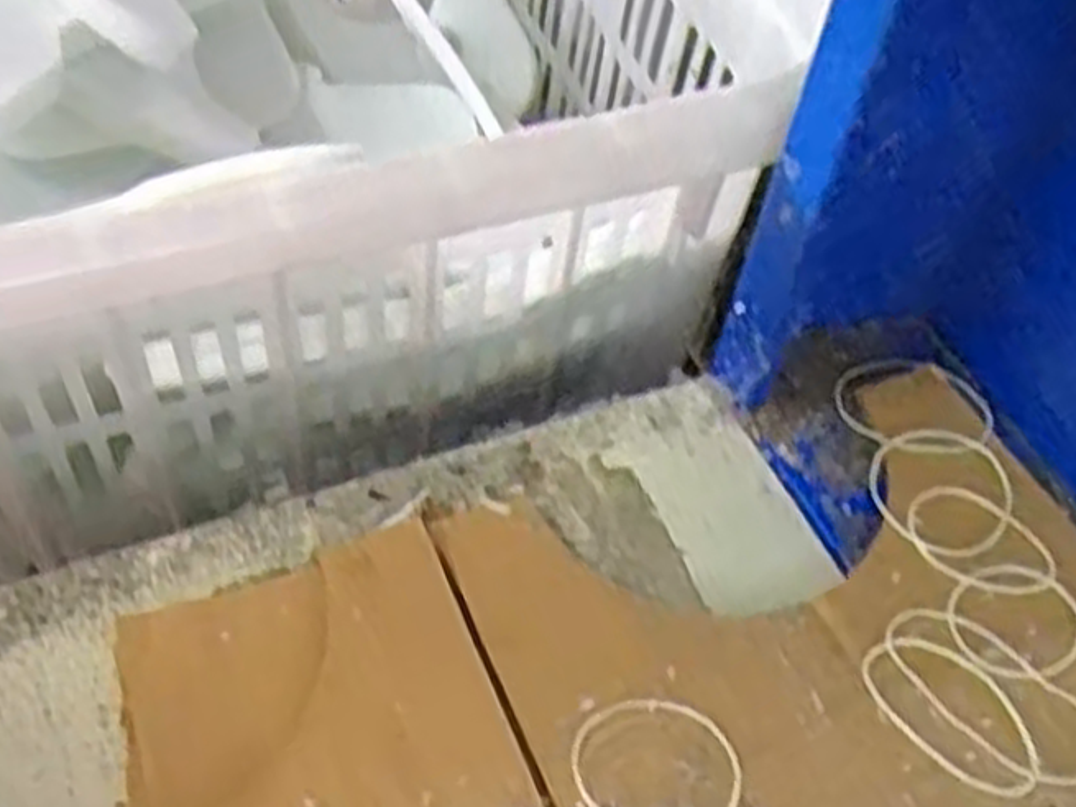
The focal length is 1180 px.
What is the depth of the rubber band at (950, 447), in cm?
48.2
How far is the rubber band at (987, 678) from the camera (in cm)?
42.2
